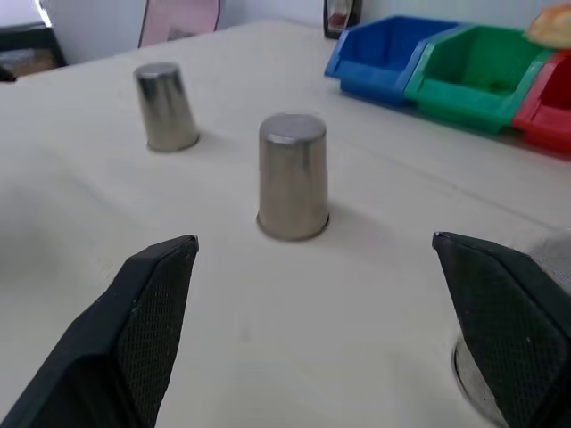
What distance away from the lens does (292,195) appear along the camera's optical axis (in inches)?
9.80

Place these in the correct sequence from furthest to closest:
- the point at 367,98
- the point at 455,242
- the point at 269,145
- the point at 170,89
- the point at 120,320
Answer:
the point at 367,98, the point at 170,89, the point at 269,145, the point at 455,242, the point at 120,320

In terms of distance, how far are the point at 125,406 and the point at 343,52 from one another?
20.69 inches

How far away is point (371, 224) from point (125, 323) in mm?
253

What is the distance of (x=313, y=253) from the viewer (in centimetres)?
26.9

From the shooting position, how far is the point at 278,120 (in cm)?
25.4

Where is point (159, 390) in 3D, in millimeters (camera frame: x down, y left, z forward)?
(37, 25, 72)

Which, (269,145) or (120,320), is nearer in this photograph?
(120,320)

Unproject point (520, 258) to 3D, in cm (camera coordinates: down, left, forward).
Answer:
(1.0, -5.2, 7.5)

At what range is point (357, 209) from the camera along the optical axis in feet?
1.005

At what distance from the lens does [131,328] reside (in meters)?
0.062

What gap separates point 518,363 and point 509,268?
0.72 inches

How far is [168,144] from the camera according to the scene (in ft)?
1.255

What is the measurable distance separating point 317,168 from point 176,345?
18.5 cm

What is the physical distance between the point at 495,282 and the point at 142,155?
38.3 centimetres

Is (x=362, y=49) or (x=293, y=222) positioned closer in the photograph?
(x=293, y=222)

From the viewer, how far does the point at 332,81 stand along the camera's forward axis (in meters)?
0.563

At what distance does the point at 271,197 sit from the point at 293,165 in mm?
30

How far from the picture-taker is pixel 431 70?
1.429 ft

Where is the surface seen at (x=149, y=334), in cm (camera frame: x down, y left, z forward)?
(2.4, 2.5, 6.8)

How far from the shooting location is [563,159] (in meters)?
0.370

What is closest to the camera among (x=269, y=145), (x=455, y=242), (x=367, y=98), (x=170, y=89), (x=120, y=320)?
(x=120, y=320)

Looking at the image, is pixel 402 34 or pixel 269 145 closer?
pixel 269 145
